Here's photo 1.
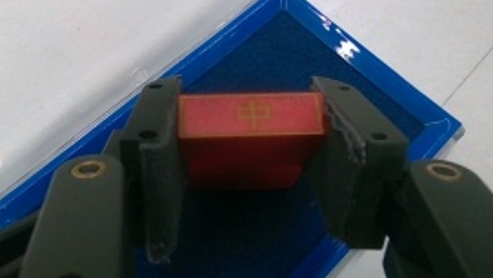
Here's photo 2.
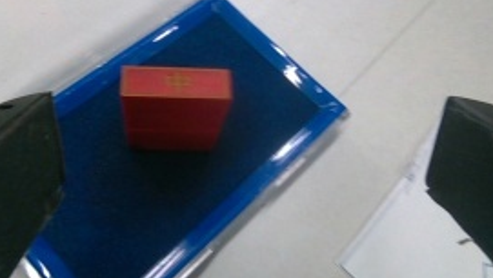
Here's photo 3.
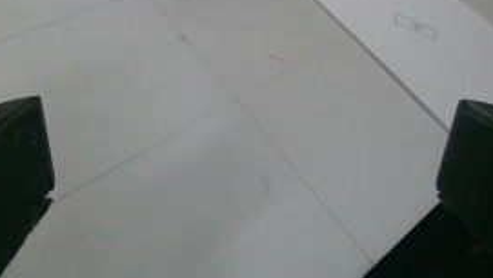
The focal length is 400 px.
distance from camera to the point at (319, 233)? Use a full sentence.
From where the picture was taken, the point at (319, 233) is about 19.0 cm away.

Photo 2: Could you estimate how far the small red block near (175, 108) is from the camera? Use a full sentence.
The small red block near (175, 108) lies at roughly 12.3 cm from the camera.

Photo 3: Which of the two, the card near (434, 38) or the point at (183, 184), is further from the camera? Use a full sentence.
Checking the card near (434, 38) against the point at (183, 184), the farther from the camera turns out to be the card near (434, 38).

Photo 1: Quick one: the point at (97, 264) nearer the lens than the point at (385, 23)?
Yes

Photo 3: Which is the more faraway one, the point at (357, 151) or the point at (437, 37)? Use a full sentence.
Checking the point at (357, 151) against the point at (437, 37), the farther from the camera turns out to be the point at (437, 37).

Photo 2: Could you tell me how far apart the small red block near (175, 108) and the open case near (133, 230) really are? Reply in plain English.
Straight-line distance, the small red block near (175, 108) to the open case near (133, 230): 4.8 cm.

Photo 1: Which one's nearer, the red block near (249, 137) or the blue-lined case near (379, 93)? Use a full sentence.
Weighing the red block near (249, 137) against the blue-lined case near (379, 93) for camera distance, the nearer is the red block.

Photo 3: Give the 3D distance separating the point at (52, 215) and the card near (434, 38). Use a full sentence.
A straight line from the point at (52, 215) to the card near (434, 38) would be 26.2 cm long.

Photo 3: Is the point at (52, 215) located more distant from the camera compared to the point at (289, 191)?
No

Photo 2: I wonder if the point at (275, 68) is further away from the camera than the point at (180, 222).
Yes

